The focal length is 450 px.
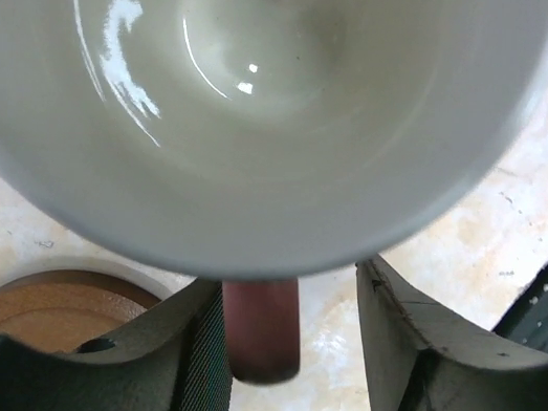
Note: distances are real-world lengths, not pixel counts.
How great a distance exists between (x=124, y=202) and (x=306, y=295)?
0.436ft

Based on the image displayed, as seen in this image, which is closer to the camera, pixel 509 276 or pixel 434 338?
pixel 434 338

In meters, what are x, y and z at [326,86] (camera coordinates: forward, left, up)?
(0.155, -0.018, 0.041)

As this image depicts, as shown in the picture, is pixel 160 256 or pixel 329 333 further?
pixel 329 333

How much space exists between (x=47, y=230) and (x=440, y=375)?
0.534ft

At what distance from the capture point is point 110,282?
0.182 m

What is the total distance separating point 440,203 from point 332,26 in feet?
0.352

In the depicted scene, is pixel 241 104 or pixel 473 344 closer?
pixel 473 344

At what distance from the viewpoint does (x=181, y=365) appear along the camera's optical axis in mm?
72

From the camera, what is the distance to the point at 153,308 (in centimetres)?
9.6

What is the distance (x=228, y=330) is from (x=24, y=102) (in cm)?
6.5

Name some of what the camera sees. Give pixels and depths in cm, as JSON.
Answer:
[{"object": "bare brown coaster", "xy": [47, 311], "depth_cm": 18.0}]

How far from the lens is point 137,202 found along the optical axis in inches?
2.51

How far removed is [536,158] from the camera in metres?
0.168

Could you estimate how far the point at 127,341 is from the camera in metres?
0.076

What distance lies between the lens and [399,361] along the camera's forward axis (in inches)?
3.42

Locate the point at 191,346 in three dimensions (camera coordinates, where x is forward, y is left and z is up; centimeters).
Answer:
(7.9, 1.4, -2.4)

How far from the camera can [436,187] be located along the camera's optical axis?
0.062 meters
